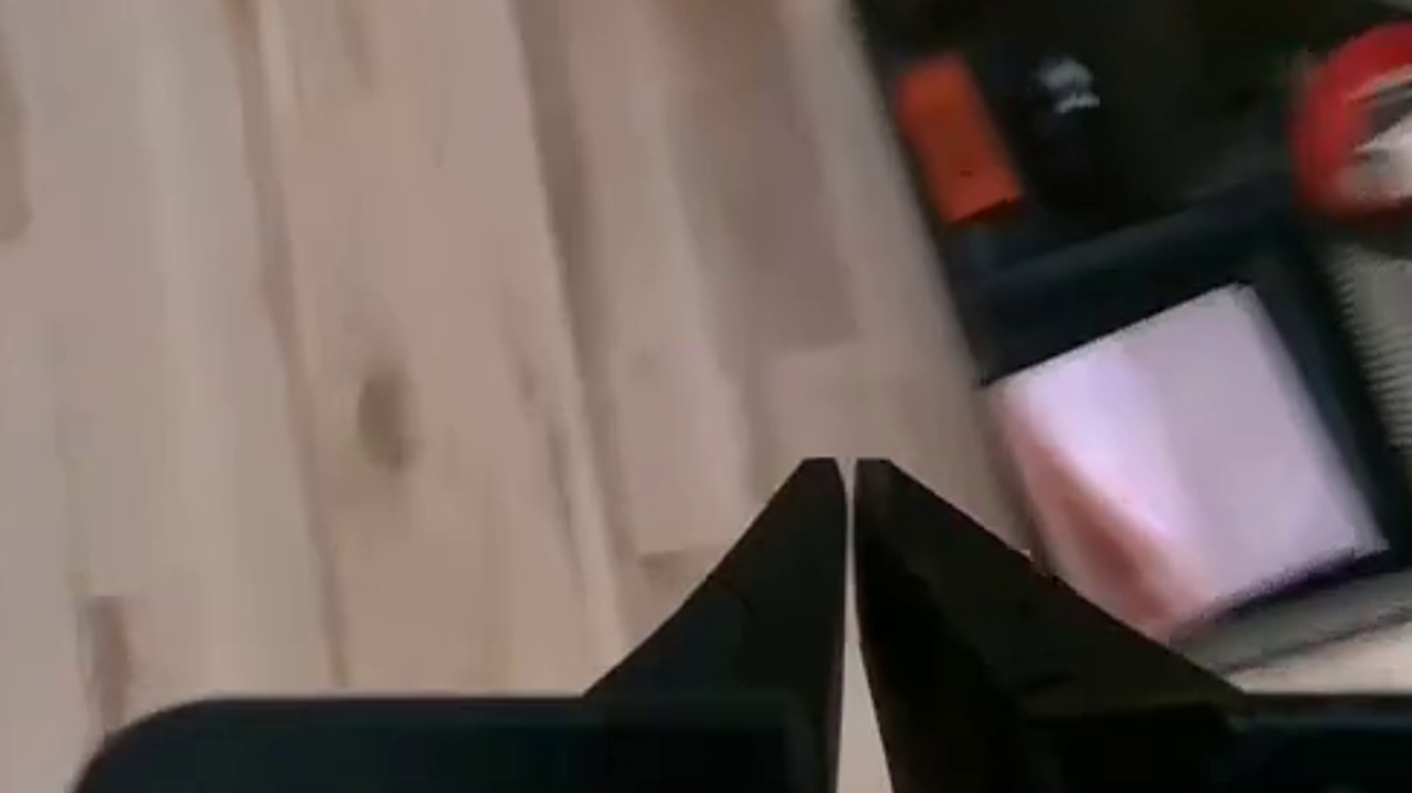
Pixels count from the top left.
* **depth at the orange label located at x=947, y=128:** 27 centimeters
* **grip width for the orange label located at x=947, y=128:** 2 centimeters
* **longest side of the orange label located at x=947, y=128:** 5 centimeters
